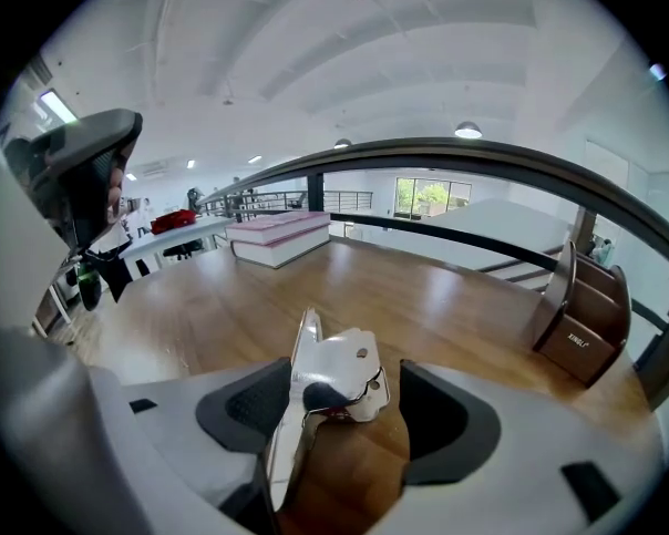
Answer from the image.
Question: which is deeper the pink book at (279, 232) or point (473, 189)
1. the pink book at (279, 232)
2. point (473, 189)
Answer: 2.

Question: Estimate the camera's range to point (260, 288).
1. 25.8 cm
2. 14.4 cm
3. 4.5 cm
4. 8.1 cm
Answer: 1.

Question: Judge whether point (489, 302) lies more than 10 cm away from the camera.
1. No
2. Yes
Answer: 2.

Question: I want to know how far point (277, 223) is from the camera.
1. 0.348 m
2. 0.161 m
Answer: 1.

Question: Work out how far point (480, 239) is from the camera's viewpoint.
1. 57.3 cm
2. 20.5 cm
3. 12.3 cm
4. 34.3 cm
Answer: 4.

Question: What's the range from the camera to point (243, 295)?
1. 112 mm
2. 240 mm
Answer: 2.

